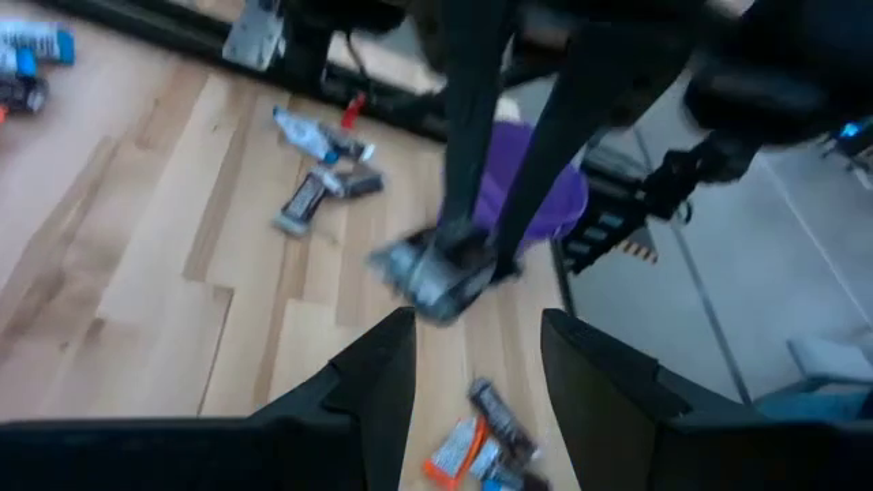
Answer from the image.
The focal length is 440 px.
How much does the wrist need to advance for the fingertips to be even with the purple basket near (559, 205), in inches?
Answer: 15.4 inches
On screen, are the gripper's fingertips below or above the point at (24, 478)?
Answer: above
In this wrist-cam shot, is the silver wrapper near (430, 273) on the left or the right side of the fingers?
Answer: left
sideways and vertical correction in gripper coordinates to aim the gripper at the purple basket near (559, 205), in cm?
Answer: right: 12.3 centimetres, down: 6.8 centimetres
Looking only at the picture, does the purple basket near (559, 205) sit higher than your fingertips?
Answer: yes
